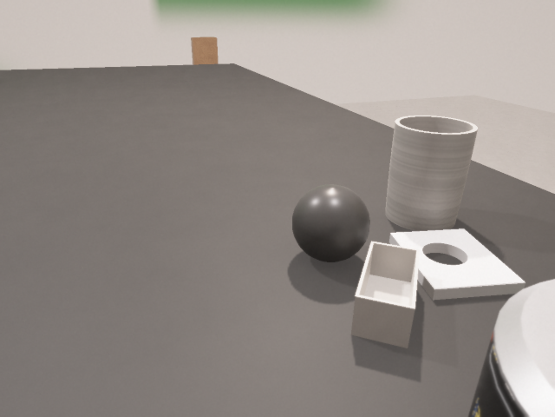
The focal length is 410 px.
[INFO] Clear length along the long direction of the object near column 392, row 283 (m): 0.06 m
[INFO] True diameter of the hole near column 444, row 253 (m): 0.03 m
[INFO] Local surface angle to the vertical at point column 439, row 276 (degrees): 90°
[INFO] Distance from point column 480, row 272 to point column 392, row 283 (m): 0.06 m
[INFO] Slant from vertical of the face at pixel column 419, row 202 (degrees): 2°
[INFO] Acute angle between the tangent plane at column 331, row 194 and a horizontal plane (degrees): 17°
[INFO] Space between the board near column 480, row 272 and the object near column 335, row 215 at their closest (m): 0.03 m
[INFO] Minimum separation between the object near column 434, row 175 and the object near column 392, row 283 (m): 0.08 m
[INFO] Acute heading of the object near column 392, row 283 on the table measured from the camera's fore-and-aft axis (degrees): 19°
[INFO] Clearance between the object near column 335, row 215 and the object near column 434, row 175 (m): 0.06 m
